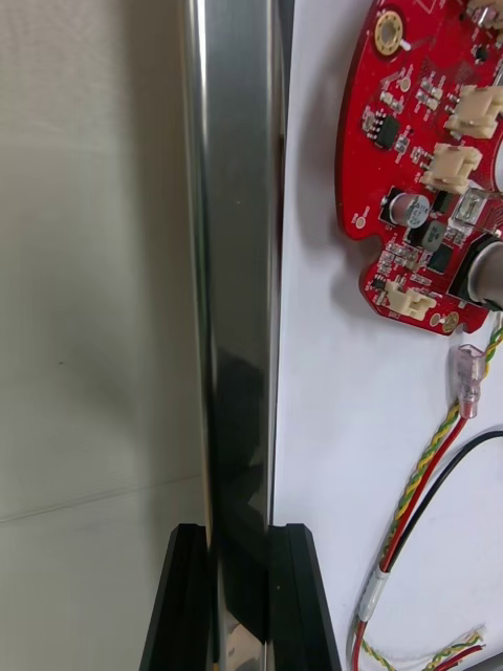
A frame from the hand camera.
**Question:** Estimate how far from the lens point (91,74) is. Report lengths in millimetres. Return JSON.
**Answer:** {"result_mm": 85}

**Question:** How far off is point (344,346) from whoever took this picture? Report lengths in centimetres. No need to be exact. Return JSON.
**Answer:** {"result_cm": 13}

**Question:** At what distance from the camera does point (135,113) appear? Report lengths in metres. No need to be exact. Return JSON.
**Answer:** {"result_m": 0.09}

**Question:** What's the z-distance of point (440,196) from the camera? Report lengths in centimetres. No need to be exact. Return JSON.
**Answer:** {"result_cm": 11}

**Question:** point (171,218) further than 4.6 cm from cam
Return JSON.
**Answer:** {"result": true}

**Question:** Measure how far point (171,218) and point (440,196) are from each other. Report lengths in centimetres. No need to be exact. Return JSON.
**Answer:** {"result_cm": 7}

